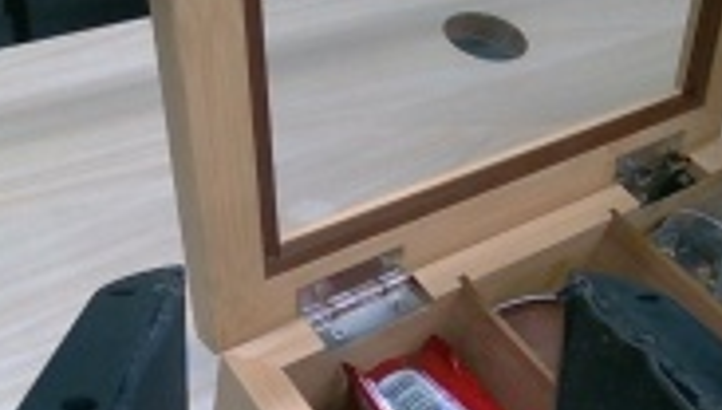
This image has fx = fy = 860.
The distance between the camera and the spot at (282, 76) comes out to 0.222m.
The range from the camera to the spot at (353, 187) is 0.248m.
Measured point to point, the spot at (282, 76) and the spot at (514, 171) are 0.095m apart.
